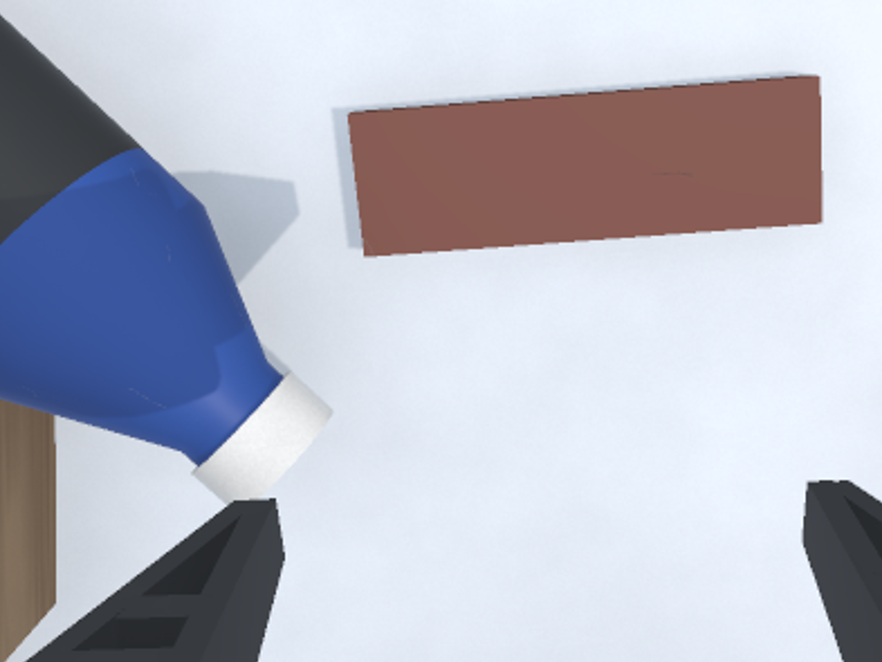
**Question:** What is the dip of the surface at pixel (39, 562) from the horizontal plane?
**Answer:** 90 degrees

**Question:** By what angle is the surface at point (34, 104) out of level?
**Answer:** 67 degrees

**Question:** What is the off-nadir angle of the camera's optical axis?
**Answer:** 18 degrees

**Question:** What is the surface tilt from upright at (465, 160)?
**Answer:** 90 degrees

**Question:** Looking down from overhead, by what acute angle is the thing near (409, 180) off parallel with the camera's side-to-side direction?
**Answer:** 6 degrees

